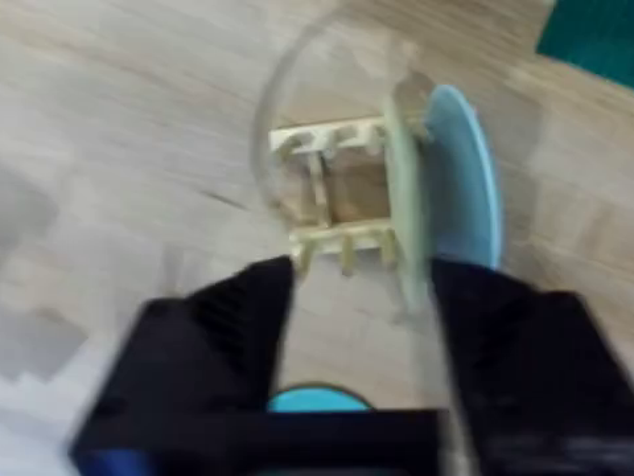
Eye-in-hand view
> Tell me how far it is between the surface at (175, 241) and the surface at (3, 155). Write numbers in words.
Twelve centimetres.
> Determine whether the surface at (127, 131) is positioned at a distance of less than 50 centimetres from the camera.
Yes.
> The surface at (105, 132) closer than 70 centimetres to the lens?
Yes.
> need distance the surface at (519, 152) to the surface at (127, 131)
Write numbers in words.
Twenty-five centimetres.
> What is the direct line distance between the surface at (56, 97) and the surface at (105, 295)? Write numbers in words.
Fourteen centimetres.
